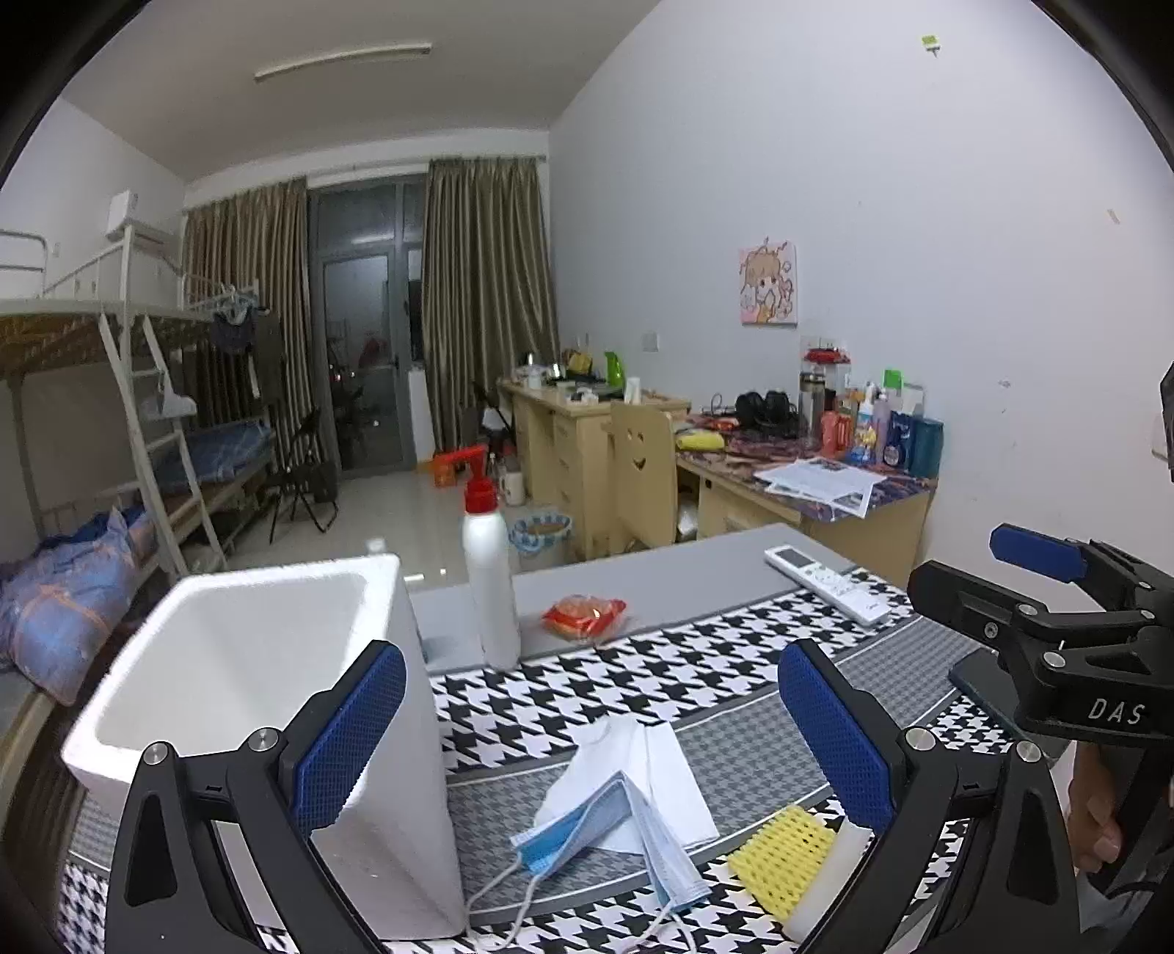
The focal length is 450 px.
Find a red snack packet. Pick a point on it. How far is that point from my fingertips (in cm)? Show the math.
Where the fingertips would meet: pixel (589, 628), depth ≈ 13.1 cm
Red snack packet: pixel (577, 617), depth ≈ 43.8 cm
Ahead = object depth − fingertip depth = 43.8 − 13.1 = 30.7 cm
Right of the fingertips ≈ -1.3 cm
Down from the fingertips ≈ 7.0 cm
Straight-line distance = √(ahead² + right² + down²) = √(30.7² + (-1.3)² + 7.0²) = 31.5 cm
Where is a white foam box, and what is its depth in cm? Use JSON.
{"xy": [234, 650], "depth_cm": 22.4}
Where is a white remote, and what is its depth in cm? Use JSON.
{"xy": [850, 597], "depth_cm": 44.7}
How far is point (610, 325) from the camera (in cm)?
269.8
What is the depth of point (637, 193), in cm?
205.6
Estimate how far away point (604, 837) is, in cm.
23.2
